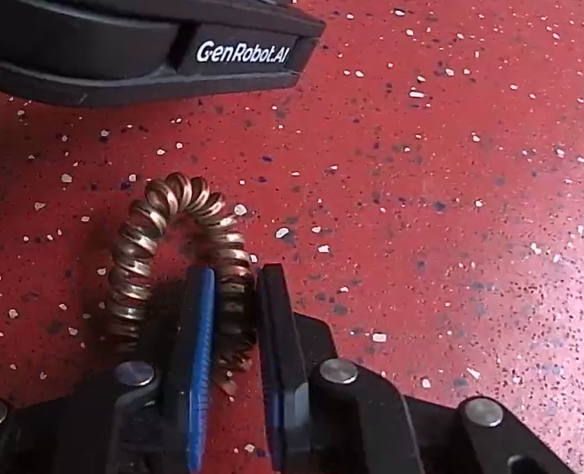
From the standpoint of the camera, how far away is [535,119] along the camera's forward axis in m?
0.168

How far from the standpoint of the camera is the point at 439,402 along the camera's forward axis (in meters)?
0.128

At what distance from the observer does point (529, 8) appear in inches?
7.67

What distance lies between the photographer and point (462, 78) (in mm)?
172

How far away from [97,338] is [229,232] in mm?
49

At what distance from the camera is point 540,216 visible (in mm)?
152

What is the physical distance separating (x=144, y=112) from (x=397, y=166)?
87mm

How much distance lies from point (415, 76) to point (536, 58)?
0.066 metres

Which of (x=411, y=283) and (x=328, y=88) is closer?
(x=411, y=283)

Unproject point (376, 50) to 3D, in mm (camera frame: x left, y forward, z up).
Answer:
(-34, 173, 71)

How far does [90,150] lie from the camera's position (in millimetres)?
147

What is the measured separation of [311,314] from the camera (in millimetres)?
135

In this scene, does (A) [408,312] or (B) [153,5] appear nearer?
(B) [153,5]

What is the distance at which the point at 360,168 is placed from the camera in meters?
0.153

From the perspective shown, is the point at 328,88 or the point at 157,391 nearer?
the point at 157,391

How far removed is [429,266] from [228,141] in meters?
0.075

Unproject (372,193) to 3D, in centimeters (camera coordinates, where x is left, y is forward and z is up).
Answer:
(-2.6, 15.0, 1.3)

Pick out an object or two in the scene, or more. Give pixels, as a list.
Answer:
- copper spiral hair tie (167, 245)
